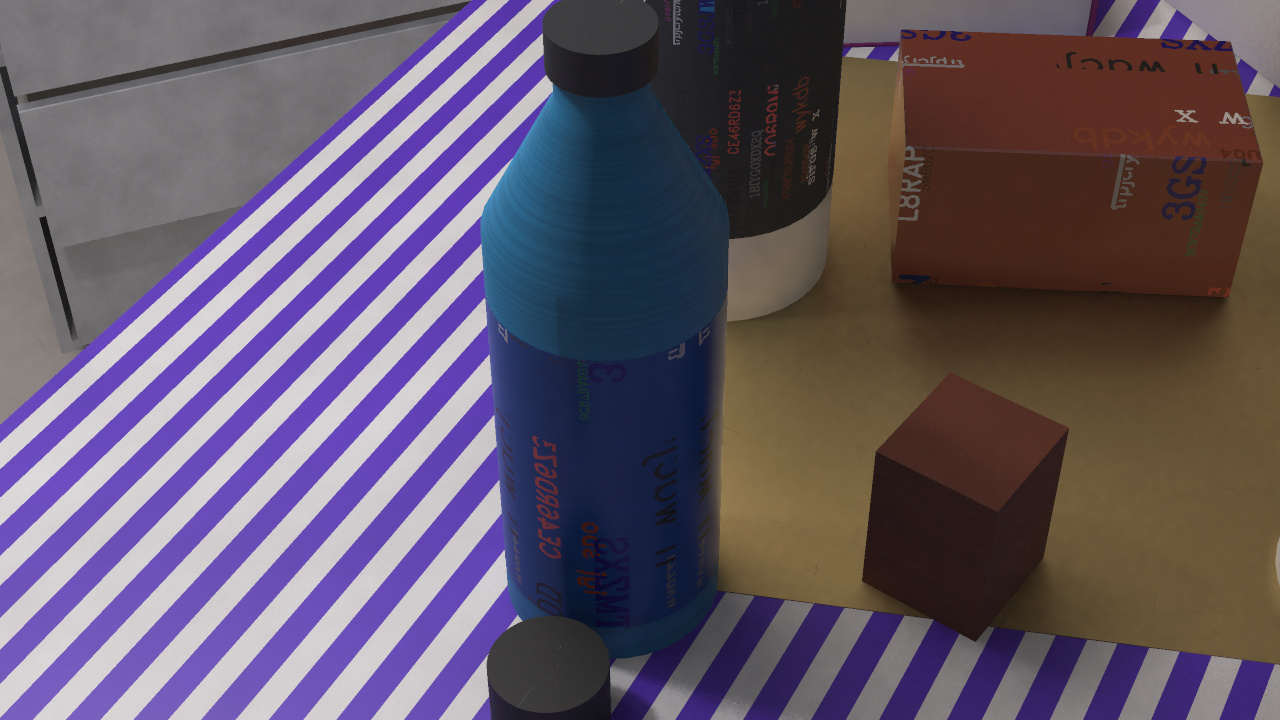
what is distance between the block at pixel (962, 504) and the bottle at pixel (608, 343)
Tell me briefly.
About 0.132 metres, straight-line.
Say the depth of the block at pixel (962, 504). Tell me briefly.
Roughly 0.591 metres.
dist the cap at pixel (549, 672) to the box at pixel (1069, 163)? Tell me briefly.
~0.278 metres
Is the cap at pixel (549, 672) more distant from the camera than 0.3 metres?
yep
